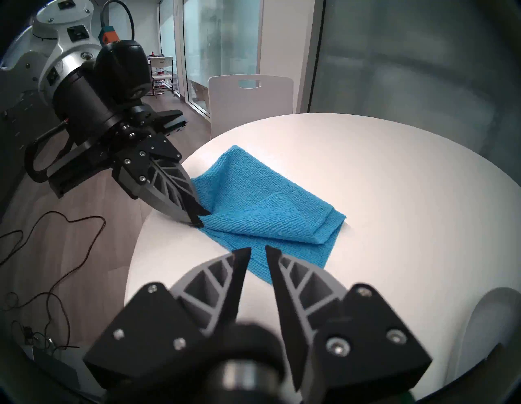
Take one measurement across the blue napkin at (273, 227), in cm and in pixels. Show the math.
True span ≈ 15.4 cm
Endpoints: (195, 178), (326, 261)
Span in the image = sqrt((326 - 195)^2 + (261 - 178)^2) = 155 px
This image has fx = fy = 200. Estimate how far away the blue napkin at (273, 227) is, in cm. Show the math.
Distance from the camera = focal length * true span / span in the image = 200 * 15.4 / 155 = 19.9 cm
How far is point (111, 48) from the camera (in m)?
0.107
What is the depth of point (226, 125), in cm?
92.7
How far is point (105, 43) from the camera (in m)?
0.113
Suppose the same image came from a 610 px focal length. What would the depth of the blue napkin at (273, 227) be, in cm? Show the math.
Distance from the camera = focal length * true span / span in the image = 610 * 15.4 / 155 = 60.6 cm
